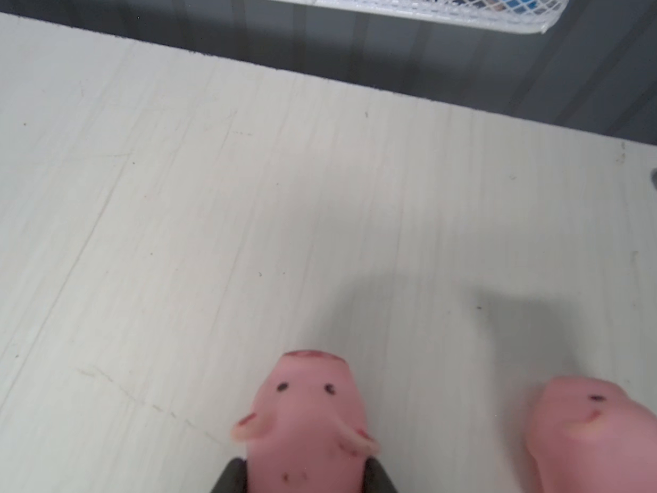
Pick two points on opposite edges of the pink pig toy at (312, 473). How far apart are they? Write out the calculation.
Physical span ~ 2.6 cm
Edges: (248, 485), (364, 464)
Span in pixels = sqrt((364 - 248)**2 + (485 - 464)**2) = 118 px
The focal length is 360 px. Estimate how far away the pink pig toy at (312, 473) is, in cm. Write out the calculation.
Depth = focal length * physical span / span in pixels = 360 * 2.6 / 118 = 7.9 cm
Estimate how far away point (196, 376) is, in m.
0.114
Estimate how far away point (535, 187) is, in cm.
14.5
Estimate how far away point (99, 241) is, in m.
0.131
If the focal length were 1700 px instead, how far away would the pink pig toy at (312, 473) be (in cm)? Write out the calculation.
Depth = focal length * physical span / span in pixels = 1700 * 2.6 / 118 = 37.5 cm
